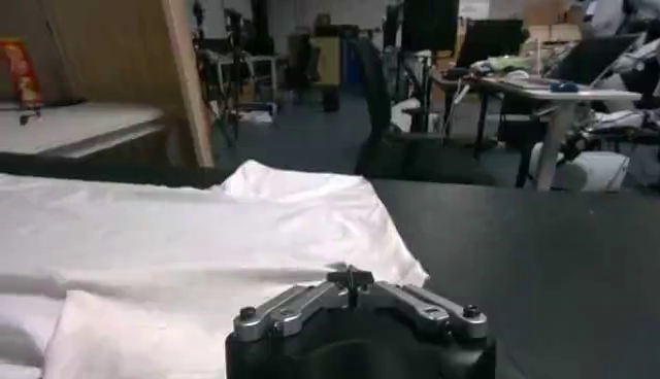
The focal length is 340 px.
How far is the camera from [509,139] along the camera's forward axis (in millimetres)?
3464

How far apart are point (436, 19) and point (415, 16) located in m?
0.133

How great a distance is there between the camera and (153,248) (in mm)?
328

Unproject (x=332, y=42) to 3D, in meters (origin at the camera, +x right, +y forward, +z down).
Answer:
(-0.002, 6.448, -2.907)

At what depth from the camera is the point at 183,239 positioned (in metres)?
0.342

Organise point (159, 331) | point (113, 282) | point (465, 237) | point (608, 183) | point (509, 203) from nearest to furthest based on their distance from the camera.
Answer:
point (159, 331) → point (113, 282) → point (465, 237) → point (509, 203) → point (608, 183)

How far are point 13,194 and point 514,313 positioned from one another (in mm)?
601

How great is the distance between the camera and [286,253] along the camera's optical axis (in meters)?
0.316

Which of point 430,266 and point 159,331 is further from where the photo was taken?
point 430,266

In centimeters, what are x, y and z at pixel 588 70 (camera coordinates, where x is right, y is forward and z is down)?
(106.5, 138.3, -51.4)

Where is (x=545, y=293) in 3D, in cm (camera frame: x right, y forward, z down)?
(17.0, 26.7, 7.9)

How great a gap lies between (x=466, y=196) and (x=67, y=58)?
1640mm

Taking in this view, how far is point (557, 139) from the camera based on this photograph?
1357mm

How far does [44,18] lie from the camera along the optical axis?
128.4cm

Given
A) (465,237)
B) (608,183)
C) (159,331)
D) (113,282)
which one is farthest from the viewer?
(608,183)

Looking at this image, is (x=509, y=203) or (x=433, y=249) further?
(x=509, y=203)

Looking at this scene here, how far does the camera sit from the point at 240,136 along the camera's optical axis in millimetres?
3992

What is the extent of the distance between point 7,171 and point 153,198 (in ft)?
1.018

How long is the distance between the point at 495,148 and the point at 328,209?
134.48 inches

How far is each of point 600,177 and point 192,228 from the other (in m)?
2.650

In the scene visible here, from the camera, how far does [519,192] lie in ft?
1.462

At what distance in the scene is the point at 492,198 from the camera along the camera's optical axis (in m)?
0.429
